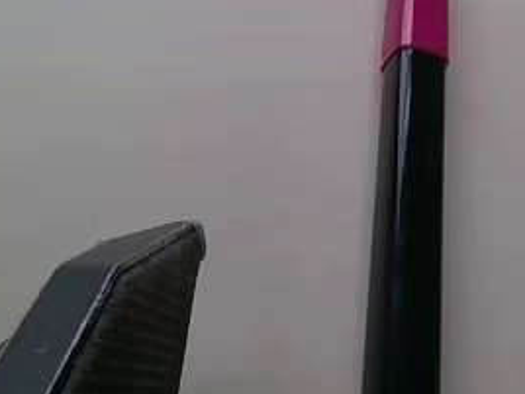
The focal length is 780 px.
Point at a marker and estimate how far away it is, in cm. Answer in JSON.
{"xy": [402, 332], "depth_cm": 11.6}
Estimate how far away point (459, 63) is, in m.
0.146
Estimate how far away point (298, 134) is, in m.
0.135
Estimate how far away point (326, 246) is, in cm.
12.9
